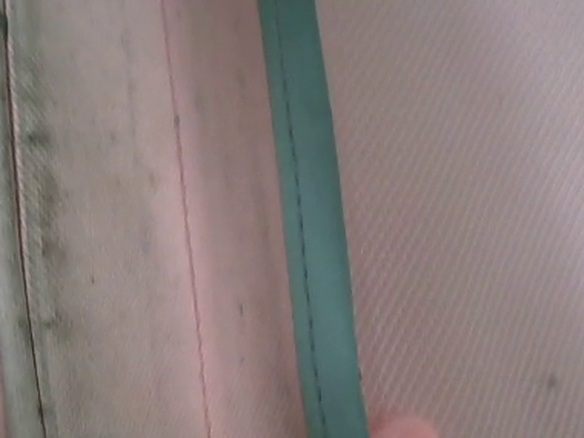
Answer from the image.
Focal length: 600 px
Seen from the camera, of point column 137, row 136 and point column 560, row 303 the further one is point column 560, row 303.
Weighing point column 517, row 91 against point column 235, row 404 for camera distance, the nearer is point column 235, row 404.
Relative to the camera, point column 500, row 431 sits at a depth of 121 millimeters.
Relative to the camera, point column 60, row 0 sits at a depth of 93 millimeters.
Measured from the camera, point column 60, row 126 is 91 millimeters away.
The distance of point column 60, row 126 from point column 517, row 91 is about 97 millimeters.
